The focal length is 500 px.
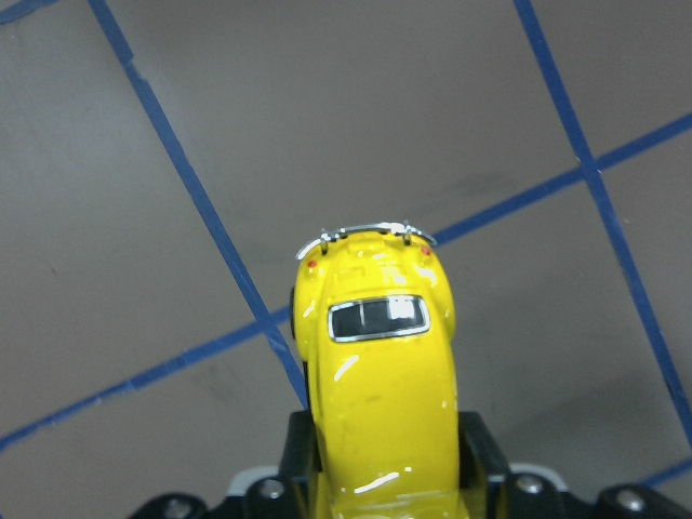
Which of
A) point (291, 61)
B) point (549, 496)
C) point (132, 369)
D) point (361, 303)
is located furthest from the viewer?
point (132, 369)

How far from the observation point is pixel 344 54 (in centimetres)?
31.7

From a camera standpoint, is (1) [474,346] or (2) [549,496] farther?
(1) [474,346]

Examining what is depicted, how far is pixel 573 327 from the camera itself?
34.8 centimetres

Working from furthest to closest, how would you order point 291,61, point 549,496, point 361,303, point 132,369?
point 132,369 → point 291,61 → point 361,303 → point 549,496

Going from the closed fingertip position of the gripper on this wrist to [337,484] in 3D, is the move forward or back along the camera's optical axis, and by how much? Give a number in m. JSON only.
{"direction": "back", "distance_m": 0.024}

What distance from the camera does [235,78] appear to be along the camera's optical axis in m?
0.317

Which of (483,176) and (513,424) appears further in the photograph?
(513,424)

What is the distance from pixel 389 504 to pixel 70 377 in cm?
28.9

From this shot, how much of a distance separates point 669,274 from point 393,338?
0.296 metres

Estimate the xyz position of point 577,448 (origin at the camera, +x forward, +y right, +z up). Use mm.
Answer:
(362, 166, -136)

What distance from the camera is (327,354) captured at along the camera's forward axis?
0.446 feet

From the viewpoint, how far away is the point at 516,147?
0.329m

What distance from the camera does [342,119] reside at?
1.060ft

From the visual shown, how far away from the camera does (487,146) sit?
12.92 inches

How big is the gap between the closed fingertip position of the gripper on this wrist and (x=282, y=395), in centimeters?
20.1

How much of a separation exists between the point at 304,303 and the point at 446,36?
0.242 m

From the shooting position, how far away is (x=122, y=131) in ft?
1.051

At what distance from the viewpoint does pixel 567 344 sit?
350 millimetres

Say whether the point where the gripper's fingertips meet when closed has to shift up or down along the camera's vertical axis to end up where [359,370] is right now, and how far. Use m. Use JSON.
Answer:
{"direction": "up", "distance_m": 0.028}

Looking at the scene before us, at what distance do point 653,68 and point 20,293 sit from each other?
0.441m

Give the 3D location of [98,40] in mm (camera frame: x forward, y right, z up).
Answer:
(312, -155, 136)

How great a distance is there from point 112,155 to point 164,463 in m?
0.214

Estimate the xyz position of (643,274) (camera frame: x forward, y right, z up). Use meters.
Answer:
(0.344, 0.203, -0.010)

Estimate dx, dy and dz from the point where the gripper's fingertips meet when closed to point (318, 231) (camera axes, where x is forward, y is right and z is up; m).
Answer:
(0.173, -0.032, 0.076)

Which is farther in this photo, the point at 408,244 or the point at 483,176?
the point at 483,176

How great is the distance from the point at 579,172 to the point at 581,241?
46mm
